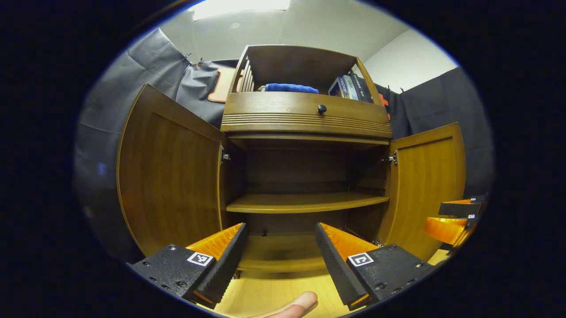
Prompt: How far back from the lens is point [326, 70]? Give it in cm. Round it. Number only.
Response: 59

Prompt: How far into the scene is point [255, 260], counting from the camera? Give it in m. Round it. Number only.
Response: 0.42

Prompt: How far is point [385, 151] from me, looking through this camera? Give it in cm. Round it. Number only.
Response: 38

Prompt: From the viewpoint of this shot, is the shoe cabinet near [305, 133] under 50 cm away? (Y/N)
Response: Y.

